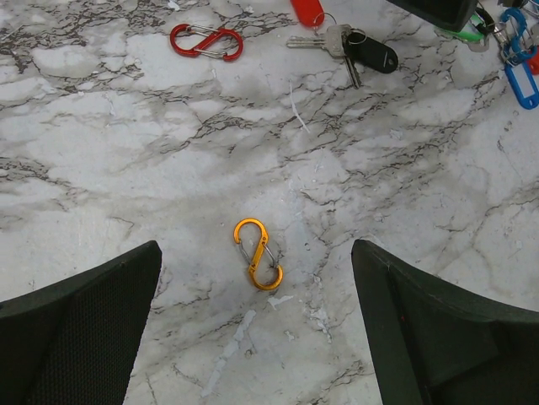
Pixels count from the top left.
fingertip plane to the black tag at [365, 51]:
18cm
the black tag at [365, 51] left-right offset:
right 8cm
